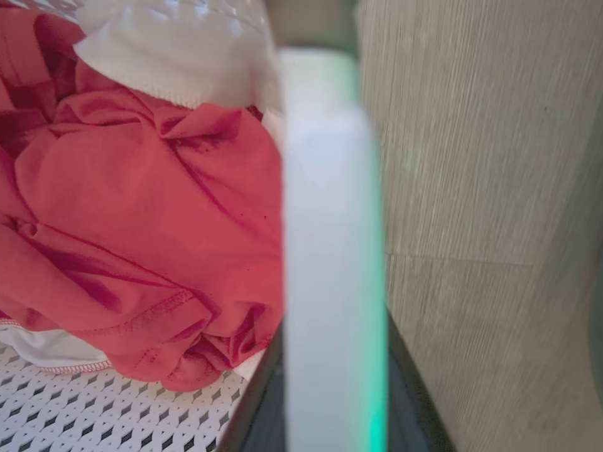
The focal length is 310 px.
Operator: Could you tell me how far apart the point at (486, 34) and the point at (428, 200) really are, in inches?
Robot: 5in
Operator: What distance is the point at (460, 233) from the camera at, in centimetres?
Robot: 24cm
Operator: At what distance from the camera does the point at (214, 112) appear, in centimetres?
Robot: 16cm
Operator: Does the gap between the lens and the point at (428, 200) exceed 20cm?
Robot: Yes
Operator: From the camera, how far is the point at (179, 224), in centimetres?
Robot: 17cm
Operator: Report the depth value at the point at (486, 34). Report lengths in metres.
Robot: 0.19m
